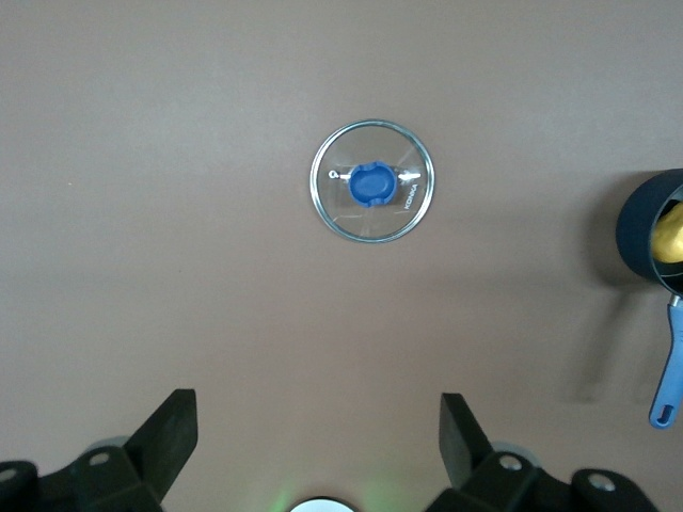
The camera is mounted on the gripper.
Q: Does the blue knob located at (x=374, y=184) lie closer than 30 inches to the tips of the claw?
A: yes
